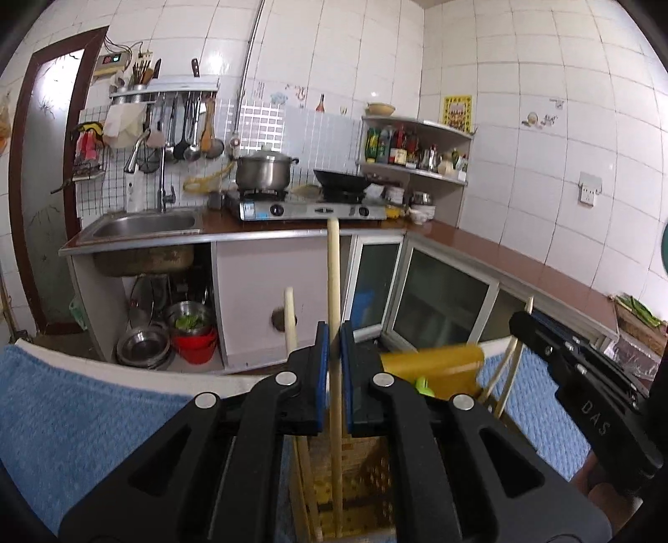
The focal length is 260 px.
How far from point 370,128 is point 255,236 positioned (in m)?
1.177

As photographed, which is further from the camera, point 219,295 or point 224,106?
point 224,106

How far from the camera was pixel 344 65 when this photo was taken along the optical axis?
1.295 meters

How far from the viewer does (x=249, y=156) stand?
0.957m

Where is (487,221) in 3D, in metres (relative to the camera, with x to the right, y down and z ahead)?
(0.951, -0.280, 1.381)

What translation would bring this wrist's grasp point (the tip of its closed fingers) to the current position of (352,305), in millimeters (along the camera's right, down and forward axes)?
(95, 159, 1152)

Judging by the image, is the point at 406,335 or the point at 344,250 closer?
the point at 344,250

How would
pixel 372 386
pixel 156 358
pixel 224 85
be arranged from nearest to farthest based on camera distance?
pixel 372 386 < pixel 156 358 < pixel 224 85

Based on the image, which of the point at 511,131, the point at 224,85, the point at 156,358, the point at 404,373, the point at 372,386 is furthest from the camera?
the point at 511,131

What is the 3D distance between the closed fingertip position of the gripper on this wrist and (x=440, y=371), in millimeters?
70

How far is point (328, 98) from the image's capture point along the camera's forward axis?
1350 mm

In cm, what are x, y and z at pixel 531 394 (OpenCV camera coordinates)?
(32.2, 20.9, 28.7)

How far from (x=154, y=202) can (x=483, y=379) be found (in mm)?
1458

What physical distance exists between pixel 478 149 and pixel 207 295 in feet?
5.917

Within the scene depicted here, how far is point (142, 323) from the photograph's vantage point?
1.056m

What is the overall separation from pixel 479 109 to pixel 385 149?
73.0cm

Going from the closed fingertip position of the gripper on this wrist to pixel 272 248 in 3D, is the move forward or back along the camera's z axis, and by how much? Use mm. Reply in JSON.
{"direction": "forward", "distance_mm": 846}

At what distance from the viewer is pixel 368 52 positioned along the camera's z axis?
4.328 ft

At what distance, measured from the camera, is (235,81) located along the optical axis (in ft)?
3.418

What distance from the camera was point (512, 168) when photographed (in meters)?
1.172

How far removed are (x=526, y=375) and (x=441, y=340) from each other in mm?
839

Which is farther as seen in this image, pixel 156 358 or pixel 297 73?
pixel 297 73

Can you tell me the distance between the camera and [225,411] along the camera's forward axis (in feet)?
0.217

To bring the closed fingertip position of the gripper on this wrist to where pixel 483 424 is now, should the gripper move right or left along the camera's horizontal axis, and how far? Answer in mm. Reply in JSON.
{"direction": "right", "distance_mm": 42}

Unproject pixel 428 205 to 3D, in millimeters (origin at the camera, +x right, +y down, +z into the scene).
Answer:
(640, -411, 1634)

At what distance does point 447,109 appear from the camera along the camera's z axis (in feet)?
4.827

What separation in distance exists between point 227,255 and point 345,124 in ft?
3.764
